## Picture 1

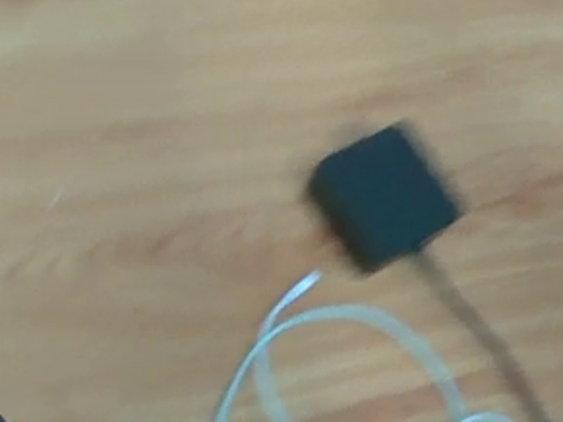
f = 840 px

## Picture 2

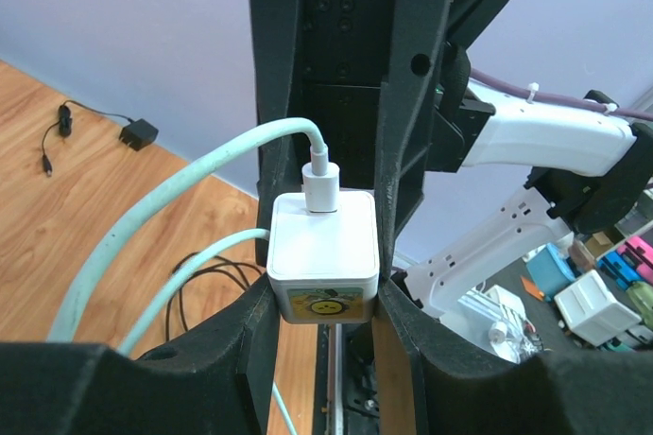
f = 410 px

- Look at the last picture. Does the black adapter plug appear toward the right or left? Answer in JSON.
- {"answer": "left"}
